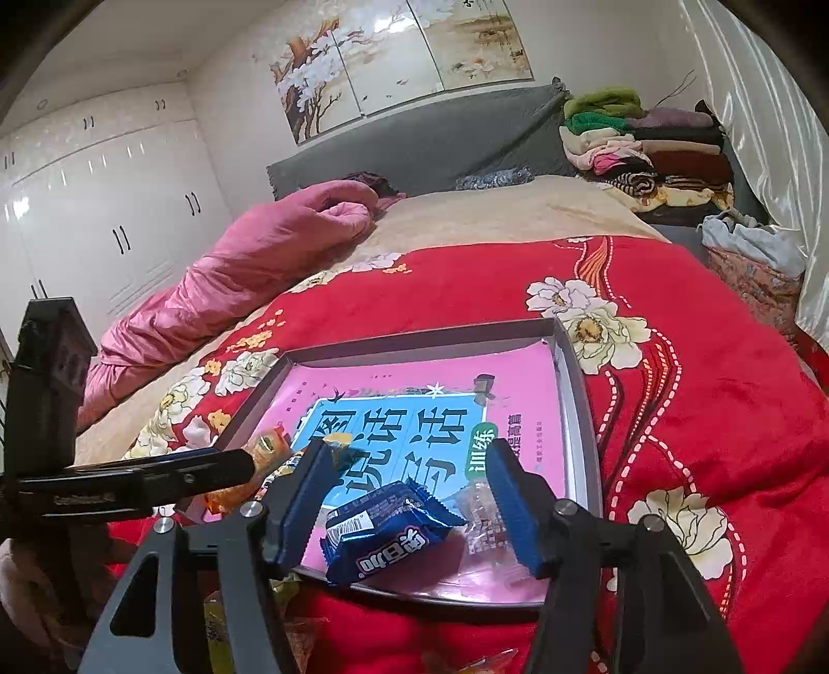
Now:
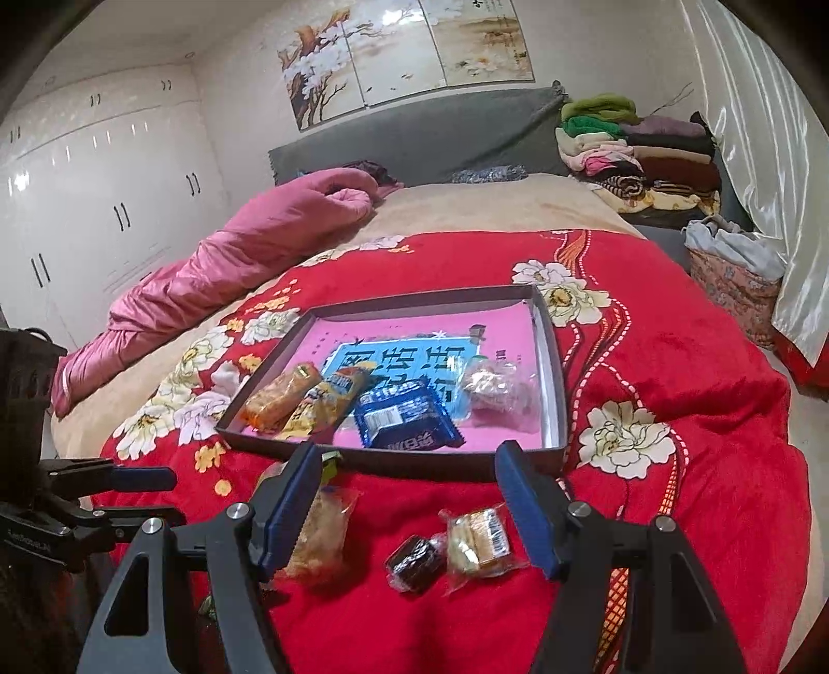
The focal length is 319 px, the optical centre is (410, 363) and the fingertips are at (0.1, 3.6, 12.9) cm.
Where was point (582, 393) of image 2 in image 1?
[623, 485]
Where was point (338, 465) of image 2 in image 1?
[300, 584]
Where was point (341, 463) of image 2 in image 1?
[303, 580]
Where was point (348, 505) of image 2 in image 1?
[311, 635]
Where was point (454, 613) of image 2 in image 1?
out of view
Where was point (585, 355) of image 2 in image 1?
[627, 424]
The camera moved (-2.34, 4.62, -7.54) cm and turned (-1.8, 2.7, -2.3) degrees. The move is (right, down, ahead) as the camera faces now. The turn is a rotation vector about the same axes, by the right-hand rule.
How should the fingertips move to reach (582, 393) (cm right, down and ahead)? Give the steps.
In image 1: (623, 485)
Lens distortion: too large to triangulate
Estimated depth: about 22.6 cm
Right of the camera: about 13.6 cm
Down from the camera: about 2.4 cm
Offset = (right, down, depth) - fingertips = (13.6, 2.4, 22.6) - (0.1, 3.6, 12.9) = (13.5, -1.2, 9.7) cm
Would closing now pinch that exact spot? no
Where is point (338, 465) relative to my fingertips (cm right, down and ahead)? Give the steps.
In image 1: (300, 584)
Lens distortion: too large to triangulate
Estimated depth: about 22.4 cm
Right of the camera: about -5.4 cm
Down from the camera: about 7.6 cm
Offset = (right, down, depth) - fingertips = (-5.4, 7.6, 22.4) - (0.1, 3.6, 12.9) = (-5.5, 4.0, 9.5) cm
Would closing now pinch that exact spot? no
